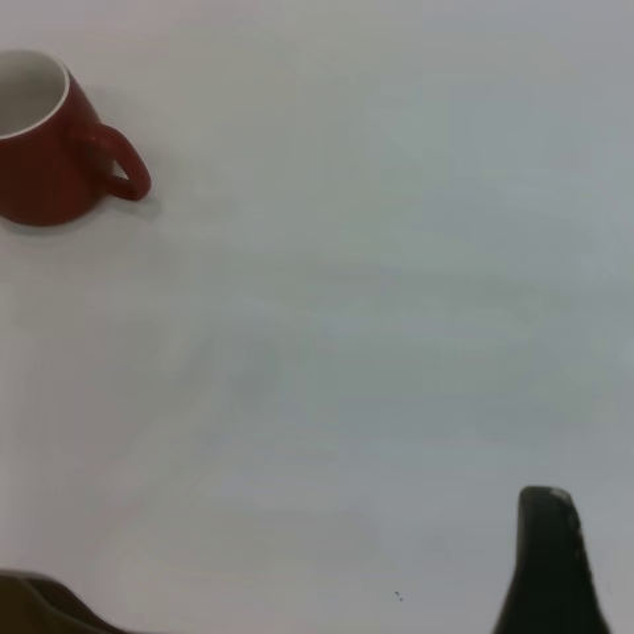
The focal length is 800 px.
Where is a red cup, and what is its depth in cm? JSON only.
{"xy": [60, 155], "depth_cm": 50.3}
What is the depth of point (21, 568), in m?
0.445
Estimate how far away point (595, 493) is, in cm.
46.9
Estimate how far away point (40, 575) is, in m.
0.444
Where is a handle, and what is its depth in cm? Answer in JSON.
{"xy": [130, 188], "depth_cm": 55.1}
